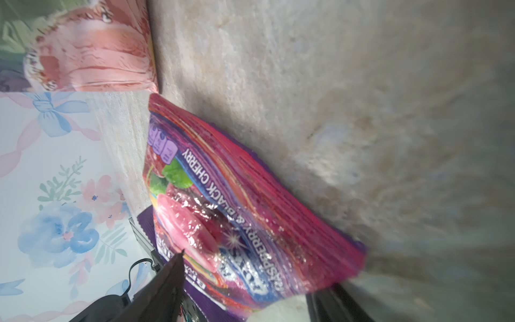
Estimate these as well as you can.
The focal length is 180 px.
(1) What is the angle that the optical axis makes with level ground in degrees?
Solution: about 45°
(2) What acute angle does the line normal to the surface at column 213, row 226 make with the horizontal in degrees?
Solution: about 68°
